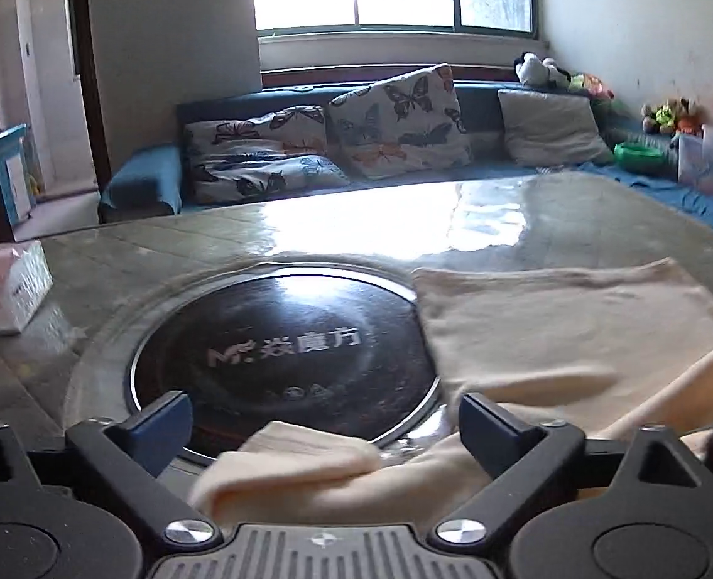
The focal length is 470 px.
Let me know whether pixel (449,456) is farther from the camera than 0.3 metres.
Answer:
No.
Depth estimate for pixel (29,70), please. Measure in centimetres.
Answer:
300.6 centimetres.
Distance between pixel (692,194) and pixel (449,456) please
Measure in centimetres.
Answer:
205.4 centimetres.
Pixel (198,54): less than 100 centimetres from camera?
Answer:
No.
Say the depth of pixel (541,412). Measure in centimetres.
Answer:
24.8 centimetres.
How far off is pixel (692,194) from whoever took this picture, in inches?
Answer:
63.3 inches.
